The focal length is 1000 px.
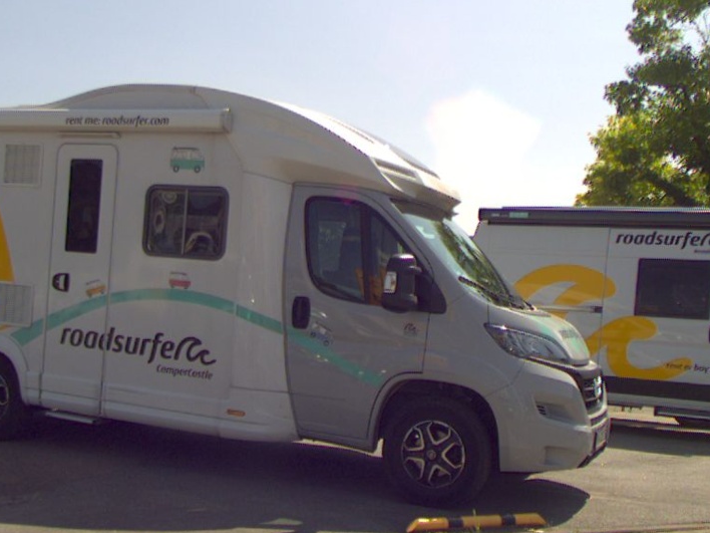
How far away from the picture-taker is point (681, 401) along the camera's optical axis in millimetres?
11756

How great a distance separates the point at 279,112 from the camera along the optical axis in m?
7.10

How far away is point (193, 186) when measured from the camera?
7285mm

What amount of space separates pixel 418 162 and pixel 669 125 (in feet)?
88.8

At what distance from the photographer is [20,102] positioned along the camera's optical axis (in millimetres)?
9019

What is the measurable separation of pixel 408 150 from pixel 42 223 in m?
3.11

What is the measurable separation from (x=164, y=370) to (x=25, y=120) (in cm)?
223

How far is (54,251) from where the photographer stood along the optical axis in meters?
7.74

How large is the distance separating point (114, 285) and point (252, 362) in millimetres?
1316

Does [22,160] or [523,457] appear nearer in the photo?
[523,457]

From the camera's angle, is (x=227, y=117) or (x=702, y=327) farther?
(x=702, y=327)

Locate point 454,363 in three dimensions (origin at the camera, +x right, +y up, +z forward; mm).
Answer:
(649, -625, 6635)

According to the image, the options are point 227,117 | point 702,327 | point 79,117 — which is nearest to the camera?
point 227,117

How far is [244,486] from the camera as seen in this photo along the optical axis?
6798mm

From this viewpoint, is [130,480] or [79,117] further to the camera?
[79,117]

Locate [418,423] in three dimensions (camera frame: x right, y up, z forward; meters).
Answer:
(0.42, -1.01, 6.70)

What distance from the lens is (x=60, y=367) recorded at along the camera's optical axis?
7.68m

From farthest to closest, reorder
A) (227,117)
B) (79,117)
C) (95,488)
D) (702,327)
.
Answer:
(702,327) → (79,117) → (227,117) → (95,488)

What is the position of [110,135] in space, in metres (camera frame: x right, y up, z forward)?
(-1.87, 0.97, 7.55)

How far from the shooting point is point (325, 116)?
23.3ft

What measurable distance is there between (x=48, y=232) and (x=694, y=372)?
7536 mm

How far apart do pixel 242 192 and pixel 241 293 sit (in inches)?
27.6

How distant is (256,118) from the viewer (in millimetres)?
7152
